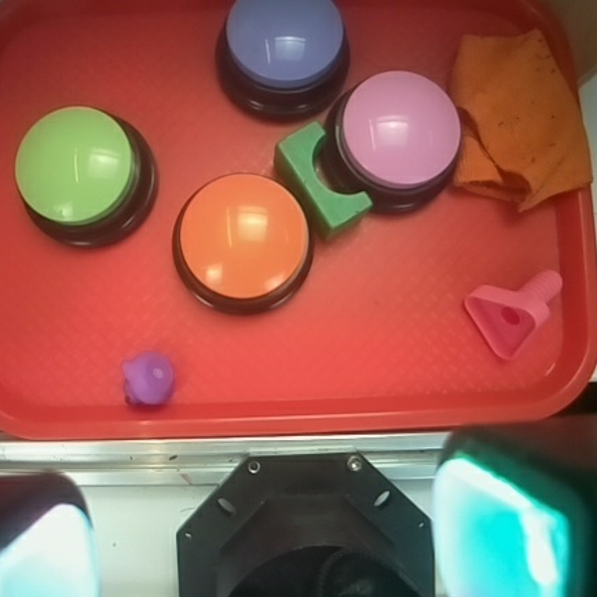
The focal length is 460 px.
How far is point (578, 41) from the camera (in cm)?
28.6
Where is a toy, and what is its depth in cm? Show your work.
Location: (147, 377)
Endpoints: (148, 351), (148, 406)
Apparent size = 406 - 351 = 55 px
Actual size: about 3.3 cm
Distance = focal length * actual size / apparent size = 460 * 3.3 / 55 = 27.6 cm
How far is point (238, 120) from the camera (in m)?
0.298
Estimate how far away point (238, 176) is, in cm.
26.5
